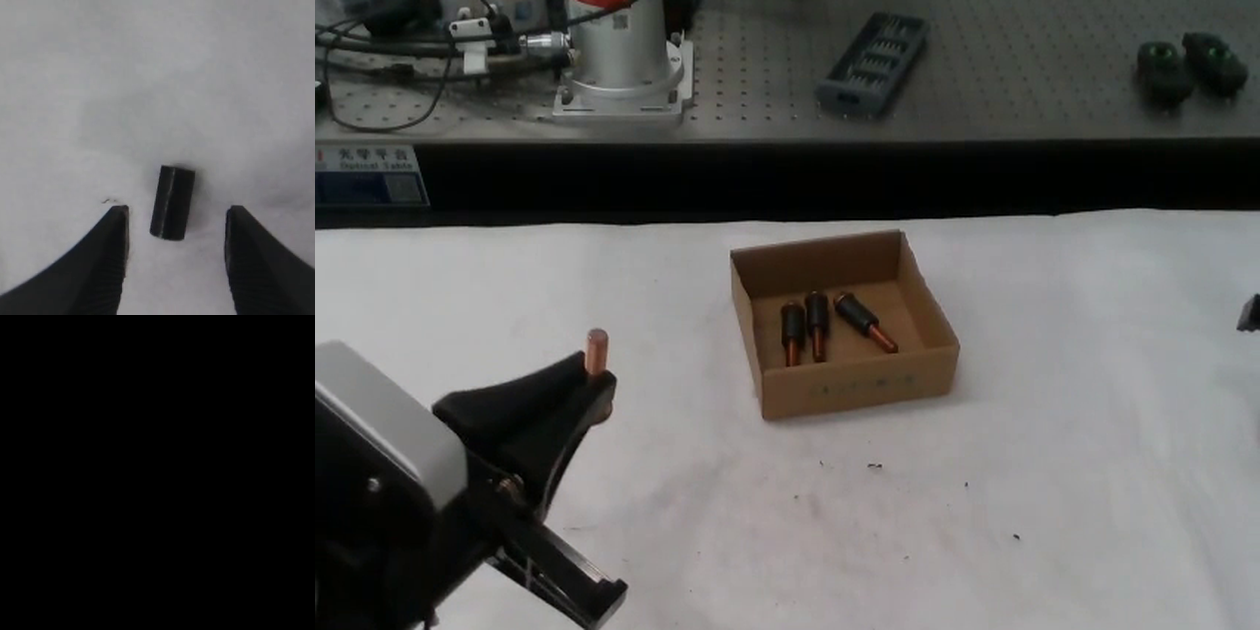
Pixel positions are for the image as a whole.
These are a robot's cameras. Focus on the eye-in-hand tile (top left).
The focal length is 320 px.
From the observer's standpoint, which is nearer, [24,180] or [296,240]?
[296,240]

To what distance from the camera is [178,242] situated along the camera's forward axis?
0.563 ft

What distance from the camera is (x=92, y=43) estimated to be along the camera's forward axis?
187mm

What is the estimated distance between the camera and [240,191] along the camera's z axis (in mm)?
167

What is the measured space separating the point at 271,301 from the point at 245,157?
0.109 metres

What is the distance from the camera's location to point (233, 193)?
0.168m

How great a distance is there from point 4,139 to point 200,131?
114 millimetres

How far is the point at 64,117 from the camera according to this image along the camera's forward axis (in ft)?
0.614

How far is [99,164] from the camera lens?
7.15 inches

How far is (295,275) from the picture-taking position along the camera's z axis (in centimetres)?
7.5

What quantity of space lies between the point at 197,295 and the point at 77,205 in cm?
8.0

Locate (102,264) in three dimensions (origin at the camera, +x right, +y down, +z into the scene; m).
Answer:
(-0.014, 0.026, 0.081)

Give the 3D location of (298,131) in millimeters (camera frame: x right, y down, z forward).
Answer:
(74, -14, 163)

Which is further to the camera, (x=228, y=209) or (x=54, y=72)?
(x=54, y=72)

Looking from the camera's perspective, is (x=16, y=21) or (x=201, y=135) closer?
(x=201, y=135)

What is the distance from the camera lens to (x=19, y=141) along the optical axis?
191mm

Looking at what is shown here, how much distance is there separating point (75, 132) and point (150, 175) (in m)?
0.051
